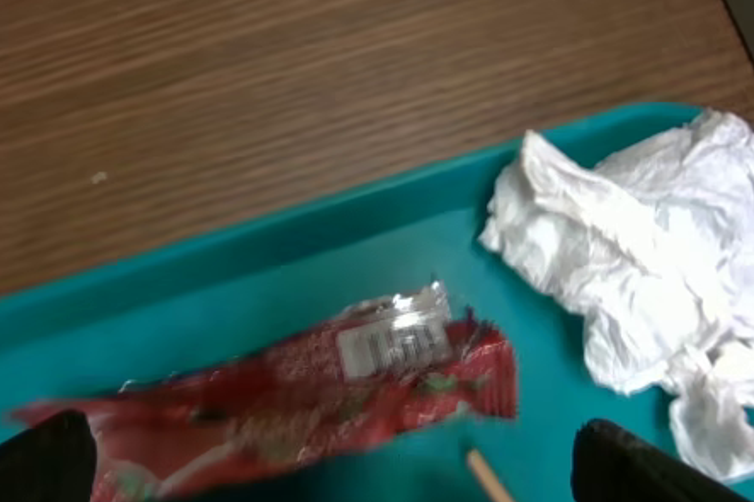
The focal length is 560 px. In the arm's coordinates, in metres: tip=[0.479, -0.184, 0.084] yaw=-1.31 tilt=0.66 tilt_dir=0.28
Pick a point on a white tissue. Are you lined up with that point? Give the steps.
White tissue: pixel (659, 237)
Where the gripper would land if it went straight down: (333, 417)
Offset right in the picture ≈ 0.088 m
Offset up in the picture ≈ 0.047 m
Picture right, in the arm's axes = (cos(yaw), sin(yaw)) = (cos(-1.31), sin(-1.31)) = (0.258, -0.966)
Picture up, in the arm's axes = (-sin(yaw), cos(yaw)) = (0.966, 0.258)
Move = offset right × picture right + offset up × picture up = 0.088 × (0.258, -0.966) + 0.047 × (0.966, 0.258) = (0.068, -0.073) m
Target = tip + move = (0.479, -0.184) + (0.068, -0.073) = (0.547, -0.257) m
Length of the move = √(0.068² + (-0.073)²) = 0.100 m
Lined up (within 0.02 m)? 0.100 ≥ 0.02, so no
